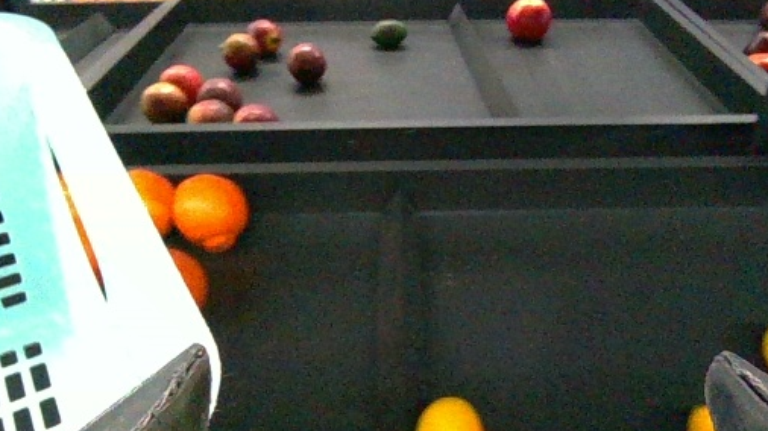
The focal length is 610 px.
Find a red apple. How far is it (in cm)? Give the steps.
Pixel: (528, 15)
Edge pixels: (506, 20), (551, 20)
Size in pixels = 551 - 506 = 45 px
Actual size ≈ 8.7 cm
Distance from the camera = focal length · actual size / size in pixels = 610 · 8.7 / 45 = 117.9 cm
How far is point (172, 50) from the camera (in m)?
1.10
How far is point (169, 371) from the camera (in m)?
0.09
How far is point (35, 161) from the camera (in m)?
0.35
